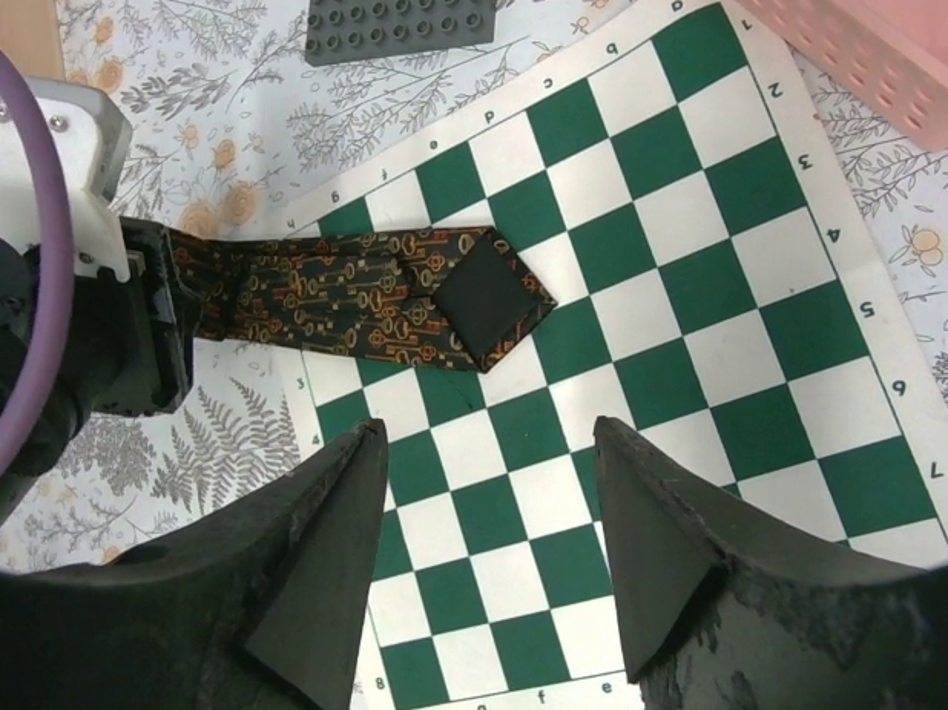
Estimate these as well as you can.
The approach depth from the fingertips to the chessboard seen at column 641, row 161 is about 211 mm.
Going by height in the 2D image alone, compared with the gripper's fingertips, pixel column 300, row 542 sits lower.
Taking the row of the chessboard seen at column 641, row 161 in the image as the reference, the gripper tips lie below it.
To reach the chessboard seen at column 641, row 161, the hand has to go right.
